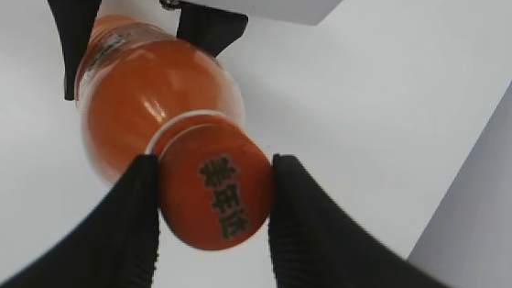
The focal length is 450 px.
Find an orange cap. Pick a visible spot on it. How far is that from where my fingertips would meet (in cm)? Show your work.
Where the fingertips would meet: pixel (216, 192), depth ≈ 12.1 cm
Orange cap: pixel (215, 174), depth ≈ 10.6 cm
Forward = object depth - fingertip depth = 10.6 - 12.1 = -1.5 cm
Right of the fingertips ≈ 0.0 cm
Down from the fingertips ≈ -0.7 cm
Total distance = √(forward² + right² + down²) = √((-1.5)² + 0.0² + (-0.7)²) = 1.7 cm
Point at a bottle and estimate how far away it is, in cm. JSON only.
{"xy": [155, 94], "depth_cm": 14.8}
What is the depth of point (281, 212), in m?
0.104
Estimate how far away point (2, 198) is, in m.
0.327
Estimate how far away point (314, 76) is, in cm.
38.8
